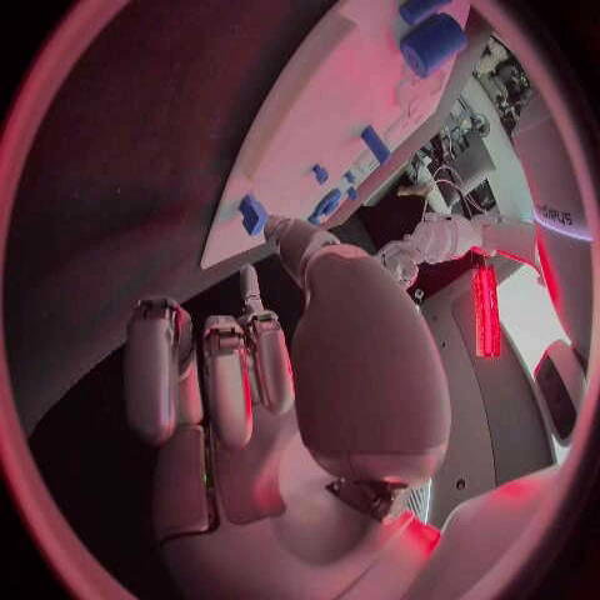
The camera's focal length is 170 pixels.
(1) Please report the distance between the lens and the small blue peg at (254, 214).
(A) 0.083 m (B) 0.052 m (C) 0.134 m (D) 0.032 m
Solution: C
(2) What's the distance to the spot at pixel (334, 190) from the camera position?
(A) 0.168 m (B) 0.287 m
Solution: B
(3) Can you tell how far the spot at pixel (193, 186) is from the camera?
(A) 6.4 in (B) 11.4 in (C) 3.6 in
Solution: C
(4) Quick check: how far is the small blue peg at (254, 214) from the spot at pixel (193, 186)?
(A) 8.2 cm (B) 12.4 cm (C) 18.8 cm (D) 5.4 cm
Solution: D
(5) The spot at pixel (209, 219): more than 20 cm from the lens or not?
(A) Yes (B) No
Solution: B
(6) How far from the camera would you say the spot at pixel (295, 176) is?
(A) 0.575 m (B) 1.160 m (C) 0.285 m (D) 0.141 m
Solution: D
